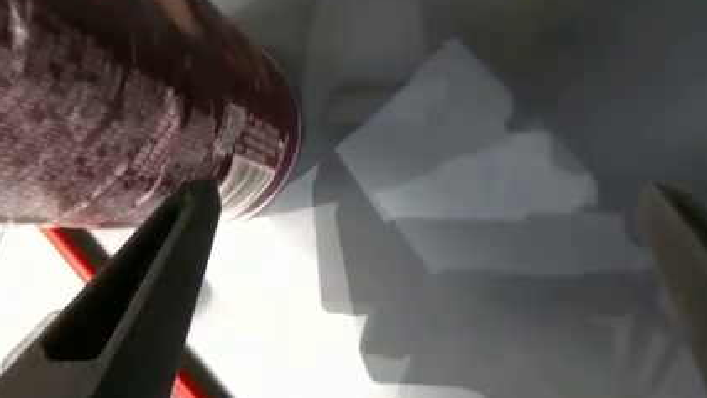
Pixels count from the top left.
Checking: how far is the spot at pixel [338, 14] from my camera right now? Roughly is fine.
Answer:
7 inches.
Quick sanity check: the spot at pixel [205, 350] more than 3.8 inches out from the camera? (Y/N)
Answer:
Y.
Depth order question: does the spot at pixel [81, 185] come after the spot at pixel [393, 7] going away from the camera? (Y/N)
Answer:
N.
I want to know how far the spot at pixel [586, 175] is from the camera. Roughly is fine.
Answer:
7 inches.
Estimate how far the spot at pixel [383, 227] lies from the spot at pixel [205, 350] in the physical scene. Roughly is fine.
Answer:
3 inches.
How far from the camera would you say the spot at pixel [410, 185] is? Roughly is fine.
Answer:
7 inches.
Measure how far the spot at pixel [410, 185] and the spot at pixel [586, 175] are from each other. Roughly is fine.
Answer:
2 inches.
